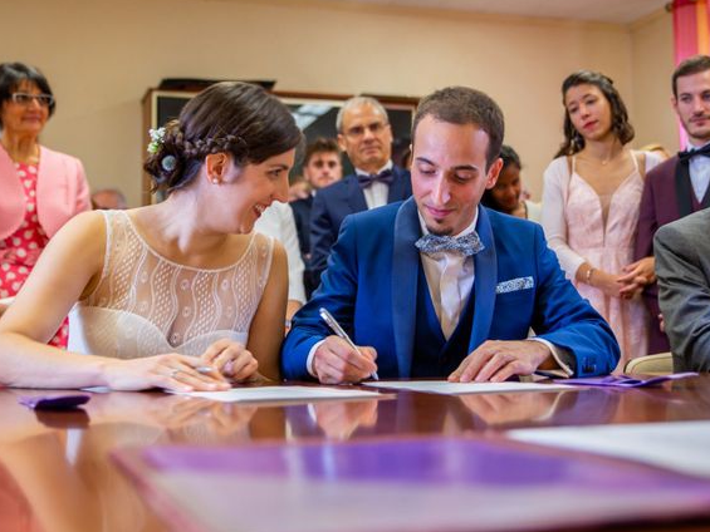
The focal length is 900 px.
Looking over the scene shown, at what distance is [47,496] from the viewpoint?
0.53 meters

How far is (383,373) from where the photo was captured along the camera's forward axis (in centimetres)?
193

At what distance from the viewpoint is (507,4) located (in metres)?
6.89

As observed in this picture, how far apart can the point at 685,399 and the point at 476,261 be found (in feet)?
2.79

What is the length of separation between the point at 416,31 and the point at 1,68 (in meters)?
4.29

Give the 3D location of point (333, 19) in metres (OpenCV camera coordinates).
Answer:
(-0.16, -1.85, 6.75)

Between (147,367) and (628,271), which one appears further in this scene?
(628,271)

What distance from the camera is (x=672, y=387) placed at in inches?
52.4

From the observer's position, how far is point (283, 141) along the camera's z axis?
1.89 meters

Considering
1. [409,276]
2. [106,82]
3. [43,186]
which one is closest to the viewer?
[409,276]

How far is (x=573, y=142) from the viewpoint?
11.6 feet

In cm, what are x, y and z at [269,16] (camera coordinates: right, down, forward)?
(-62, -182, 659)

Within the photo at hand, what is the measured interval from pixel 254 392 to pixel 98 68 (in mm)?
5440

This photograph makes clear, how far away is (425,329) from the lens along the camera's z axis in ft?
6.38

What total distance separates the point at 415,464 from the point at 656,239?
73.3 inches

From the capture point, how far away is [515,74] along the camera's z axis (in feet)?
23.7

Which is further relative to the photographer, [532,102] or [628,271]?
[532,102]

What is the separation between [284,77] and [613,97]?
3.62 meters

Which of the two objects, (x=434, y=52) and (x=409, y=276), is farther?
(x=434, y=52)

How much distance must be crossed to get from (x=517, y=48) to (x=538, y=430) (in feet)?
22.5

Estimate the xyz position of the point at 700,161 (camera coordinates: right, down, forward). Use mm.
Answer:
(1196, -363, 3146)

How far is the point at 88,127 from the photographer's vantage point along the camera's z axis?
20.3 feet

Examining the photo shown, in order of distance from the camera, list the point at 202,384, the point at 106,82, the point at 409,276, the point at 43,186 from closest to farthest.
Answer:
the point at 202,384 → the point at 409,276 → the point at 43,186 → the point at 106,82
